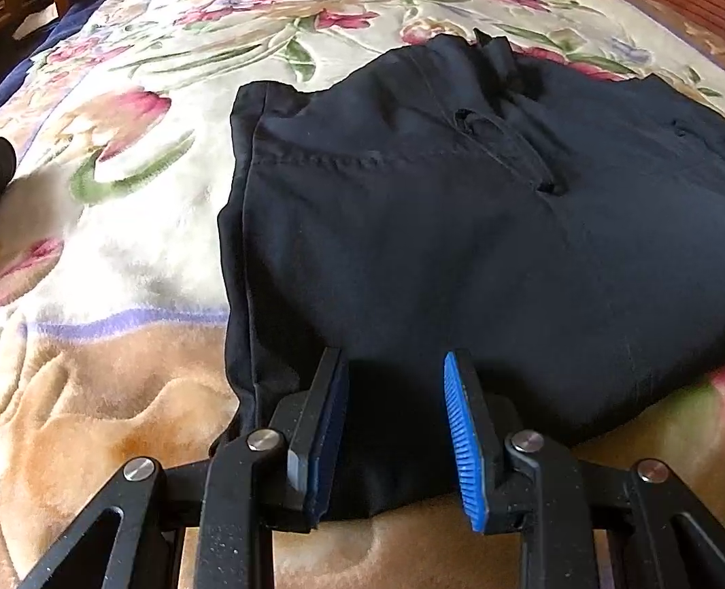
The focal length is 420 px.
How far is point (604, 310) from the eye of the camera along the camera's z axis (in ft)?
0.437

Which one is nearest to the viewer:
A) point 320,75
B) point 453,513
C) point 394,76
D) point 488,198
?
point 453,513

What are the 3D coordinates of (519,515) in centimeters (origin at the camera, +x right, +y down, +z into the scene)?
(2.6, 3.9, 6.3)

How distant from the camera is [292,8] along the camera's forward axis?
55.4cm

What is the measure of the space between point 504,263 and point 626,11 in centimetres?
82.2

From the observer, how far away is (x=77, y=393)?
0.140 meters

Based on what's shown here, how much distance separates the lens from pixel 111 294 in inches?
7.64

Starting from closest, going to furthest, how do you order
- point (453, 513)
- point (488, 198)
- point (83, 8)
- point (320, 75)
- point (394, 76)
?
point (453, 513), point (488, 198), point (394, 76), point (320, 75), point (83, 8)

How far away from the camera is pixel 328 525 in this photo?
4.44 inches

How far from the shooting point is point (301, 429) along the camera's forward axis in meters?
0.083

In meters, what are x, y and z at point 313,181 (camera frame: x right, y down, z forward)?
(-0.020, -0.045, 0.166)

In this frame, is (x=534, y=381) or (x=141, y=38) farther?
(x=141, y=38)

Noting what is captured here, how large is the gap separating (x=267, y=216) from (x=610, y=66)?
1.736 ft

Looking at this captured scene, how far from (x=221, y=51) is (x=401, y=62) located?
1.033ft

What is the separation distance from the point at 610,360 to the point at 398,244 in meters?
0.085

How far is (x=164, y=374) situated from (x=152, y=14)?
867mm

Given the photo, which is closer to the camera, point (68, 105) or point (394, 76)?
point (394, 76)

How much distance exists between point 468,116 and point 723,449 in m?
0.203

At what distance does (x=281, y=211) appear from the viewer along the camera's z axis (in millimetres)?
156

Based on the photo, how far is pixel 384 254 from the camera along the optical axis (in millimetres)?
146

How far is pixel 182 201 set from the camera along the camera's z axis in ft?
0.810

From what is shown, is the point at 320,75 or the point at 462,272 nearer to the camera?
the point at 462,272

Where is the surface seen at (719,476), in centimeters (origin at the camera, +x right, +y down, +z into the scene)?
(13.8, 7.7, 11.0)
